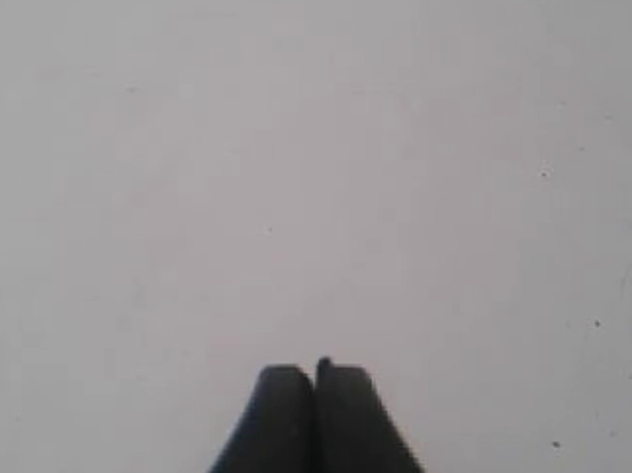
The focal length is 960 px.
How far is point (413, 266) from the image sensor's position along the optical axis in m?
0.27

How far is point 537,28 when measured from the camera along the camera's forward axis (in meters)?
0.35

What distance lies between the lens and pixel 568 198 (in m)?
0.29

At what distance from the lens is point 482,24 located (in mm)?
345

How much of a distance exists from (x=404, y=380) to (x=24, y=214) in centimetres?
11.4

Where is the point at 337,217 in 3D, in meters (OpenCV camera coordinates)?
(0.006, -0.005, 0.279)

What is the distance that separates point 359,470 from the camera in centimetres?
9.1

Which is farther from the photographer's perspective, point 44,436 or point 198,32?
point 198,32

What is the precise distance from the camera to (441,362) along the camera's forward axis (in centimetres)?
25.1

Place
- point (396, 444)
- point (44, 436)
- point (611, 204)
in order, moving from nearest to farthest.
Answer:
point (396, 444), point (44, 436), point (611, 204)

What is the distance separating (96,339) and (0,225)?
0.154ft

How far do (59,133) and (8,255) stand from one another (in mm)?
48

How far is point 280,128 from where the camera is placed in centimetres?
30.1

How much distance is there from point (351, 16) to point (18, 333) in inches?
6.56

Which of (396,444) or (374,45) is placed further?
(374,45)

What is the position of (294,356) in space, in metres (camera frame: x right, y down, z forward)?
(-0.006, 0.031, 0.248)

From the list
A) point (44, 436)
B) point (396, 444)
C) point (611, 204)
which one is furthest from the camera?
point (611, 204)

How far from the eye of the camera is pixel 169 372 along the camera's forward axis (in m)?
0.24

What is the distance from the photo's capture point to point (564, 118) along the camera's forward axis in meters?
0.32

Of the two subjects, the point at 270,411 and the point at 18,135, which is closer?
the point at 270,411

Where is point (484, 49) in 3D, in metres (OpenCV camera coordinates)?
(0.059, -0.066, 0.336)

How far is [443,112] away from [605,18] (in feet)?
0.29
